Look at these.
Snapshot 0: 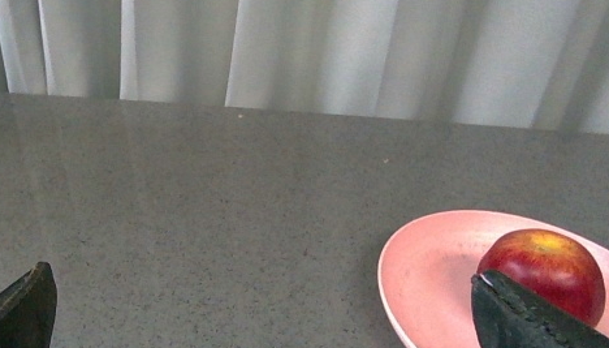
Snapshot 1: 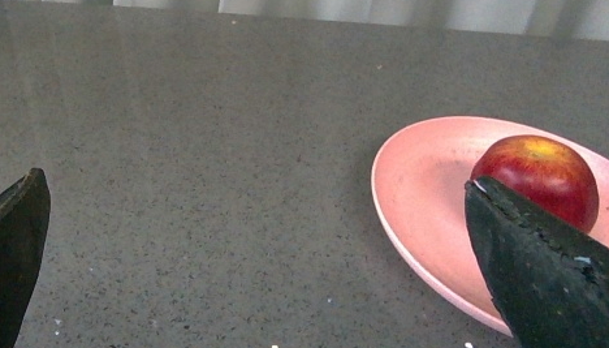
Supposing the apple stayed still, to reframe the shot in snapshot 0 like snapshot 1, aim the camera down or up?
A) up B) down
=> B) down
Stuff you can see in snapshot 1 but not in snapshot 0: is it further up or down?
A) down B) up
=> A) down
